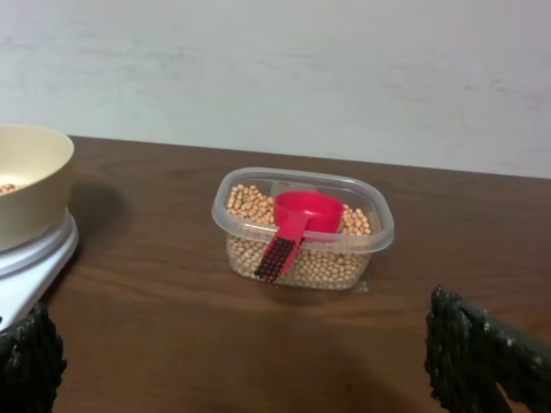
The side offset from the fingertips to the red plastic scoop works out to 0.056 m right.
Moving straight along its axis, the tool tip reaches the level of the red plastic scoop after 0.219 m.
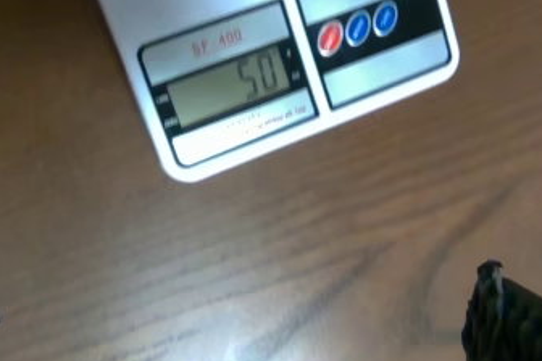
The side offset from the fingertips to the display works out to 0.006 m right.
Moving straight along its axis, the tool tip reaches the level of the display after 0.140 m.
